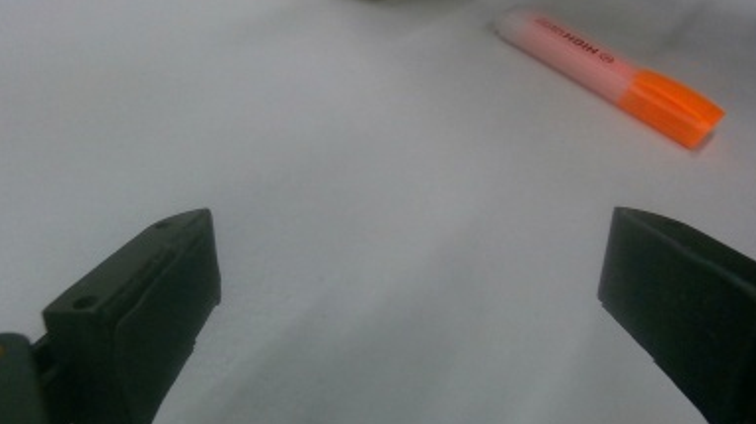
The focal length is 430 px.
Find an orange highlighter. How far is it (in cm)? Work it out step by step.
Location: (670, 107)
Endpoints: (509, 11), (709, 130)
Span in pixels = √((709 - 509)² + (130 - 11)²) = 233 px
Physical span ≈ 11.6 cm
Distance = focal length × physical span / span in pixels = 430 × 11.6 / 233 = 21.4 cm
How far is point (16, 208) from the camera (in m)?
0.154
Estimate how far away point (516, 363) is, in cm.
13.2
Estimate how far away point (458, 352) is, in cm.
13.3
